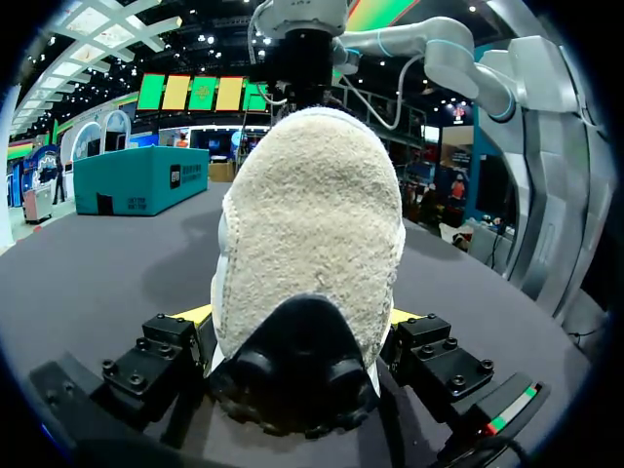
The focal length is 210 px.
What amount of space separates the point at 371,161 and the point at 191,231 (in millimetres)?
299

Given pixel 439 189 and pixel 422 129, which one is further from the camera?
pixel 439 189

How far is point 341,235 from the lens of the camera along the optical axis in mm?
61

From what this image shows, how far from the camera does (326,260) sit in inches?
2.37

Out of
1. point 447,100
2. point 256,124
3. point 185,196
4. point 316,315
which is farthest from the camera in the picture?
point 256,124

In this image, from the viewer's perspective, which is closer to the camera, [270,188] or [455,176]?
[270,188]

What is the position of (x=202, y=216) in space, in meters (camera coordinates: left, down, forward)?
(0.194, -0.029, 0.361)

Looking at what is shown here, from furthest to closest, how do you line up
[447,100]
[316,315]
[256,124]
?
[256,124] → [447,100] → [316,315]

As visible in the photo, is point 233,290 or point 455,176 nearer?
point 233,290

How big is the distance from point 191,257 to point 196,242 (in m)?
0.049

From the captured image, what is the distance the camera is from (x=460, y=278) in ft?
0.719

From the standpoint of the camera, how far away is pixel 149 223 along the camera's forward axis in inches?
11.62

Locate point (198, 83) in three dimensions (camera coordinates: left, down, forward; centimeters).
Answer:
(279.6, -394.1, 387.2)

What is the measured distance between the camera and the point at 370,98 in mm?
2119

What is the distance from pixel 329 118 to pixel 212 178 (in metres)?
3.320

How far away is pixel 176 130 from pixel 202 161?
17.225ft

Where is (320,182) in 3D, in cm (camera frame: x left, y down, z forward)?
(-0.5, -1.5, 6.2)

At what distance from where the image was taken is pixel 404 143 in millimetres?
2398

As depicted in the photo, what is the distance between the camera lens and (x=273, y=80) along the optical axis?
0.207m

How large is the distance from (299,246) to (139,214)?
1.400ft

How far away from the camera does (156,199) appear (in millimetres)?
334

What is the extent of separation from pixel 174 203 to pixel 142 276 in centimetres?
31.7

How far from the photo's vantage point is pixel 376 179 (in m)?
0.064
